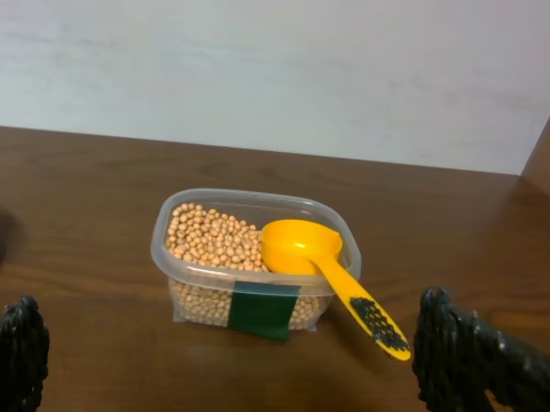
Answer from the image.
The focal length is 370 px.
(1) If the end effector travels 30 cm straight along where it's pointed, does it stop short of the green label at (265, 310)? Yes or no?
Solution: No.
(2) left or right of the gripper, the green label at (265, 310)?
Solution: Right, I think.
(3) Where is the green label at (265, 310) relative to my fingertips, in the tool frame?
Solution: Move the gripper 3.0 cm right, 11.6 cm down and 14.7 cm forward.
